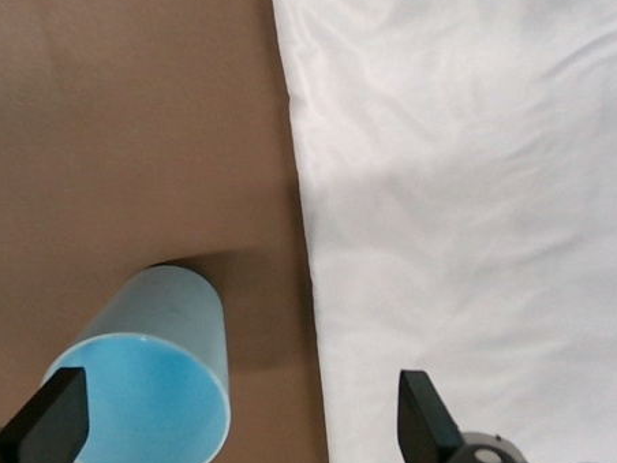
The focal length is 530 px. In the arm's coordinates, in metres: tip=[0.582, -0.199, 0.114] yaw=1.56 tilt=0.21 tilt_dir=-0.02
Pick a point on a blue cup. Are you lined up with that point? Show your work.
Blue cup: at (154, 426)
Where the gripper would land: (256, 254)
Offset right in the image ~ -0.048 m
Offset up in the image ~ -0.068 m
Image right, in the arm's axes = (cos(yaw), sin(yaw)) = (cos(1.56), sin(1.56)) = (0.011, 1.000)
Image up, in the arm's axes = (-sin(yaw), cos(yaw)) = (-1.000, 0.011)
Move = offset right * image right + offset up * image up = -0.048 * (0.011, 1.000) + (-0.068) * (-1.000, 0.011) = (0.067, -0.049) m
Target = tip + move = (0.582, -0.199) + (0.067, -0.049) = (0.649, -0.248) m
Distance to move = sqrt(0.067**2 + (-0.049)**2) = 0.083 m
Lined up (within 0.02 m)? 0.083 >= 0.02, so no
